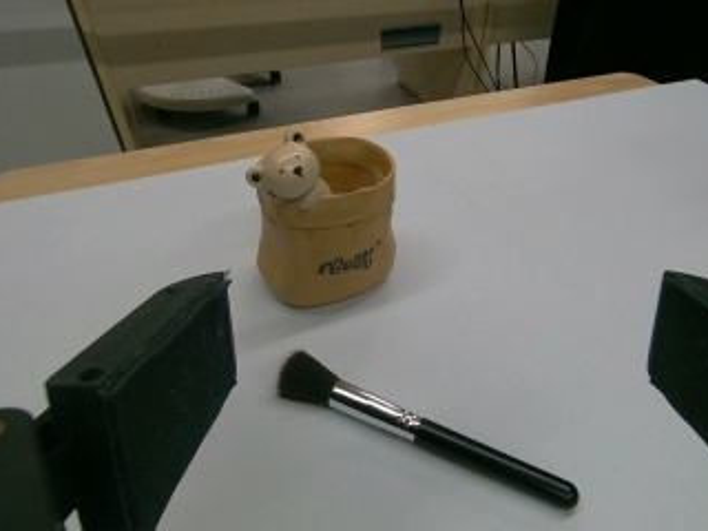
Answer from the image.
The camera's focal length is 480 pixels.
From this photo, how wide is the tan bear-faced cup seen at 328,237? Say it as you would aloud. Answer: Seven centimetres.
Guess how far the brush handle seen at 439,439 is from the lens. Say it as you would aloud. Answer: Twenty-two centimetres.
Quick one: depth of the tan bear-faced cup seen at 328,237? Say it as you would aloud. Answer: Twenty-five centimetres.
